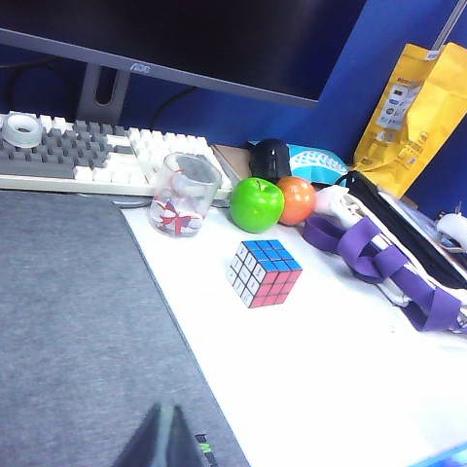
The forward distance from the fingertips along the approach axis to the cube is 34 cm.
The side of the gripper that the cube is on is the right.
